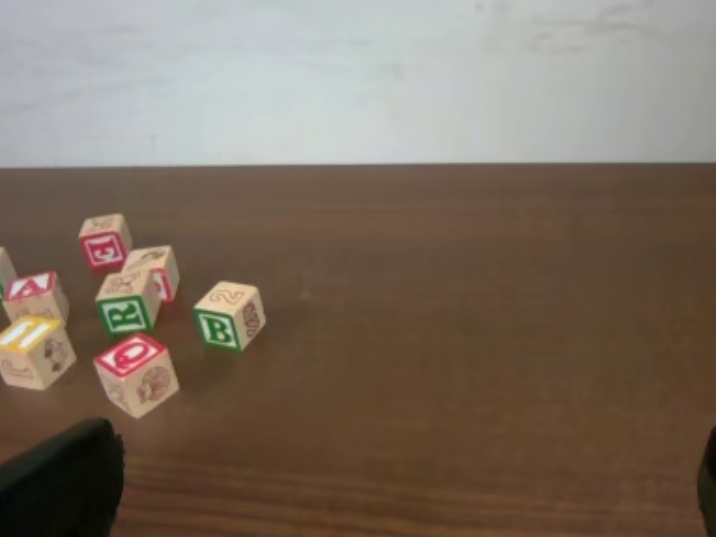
[request] Would the red round-letter block at [137, 375] get closer to the centre if the camera's view shifted left?
[reply] Yes.
[request] Suppose the yellow-faced block at [30, 350] stays put and the green-marked block at [225, 324] is blown away from it. Would the green-marked block at [225, 324] drift to the right in the photo?
[reply] Yes.
[request] Suppose a half-photo thumbnail must include the red round-letter block at [137, 375]. Which half, right or left, should it show?
[reply] Left.
[request] If you push the yellow-faced block at [30, 350] sideways from its right side, as seen from the camera, does it move toward the gripper or away from the gripper?
[reply] Away from the gripper.
[request] Suppose another picture is butted against this photo's right edge. Is the green-marked block at [225, 324] nearer that shared border than the opposite edge?
[reply] No.
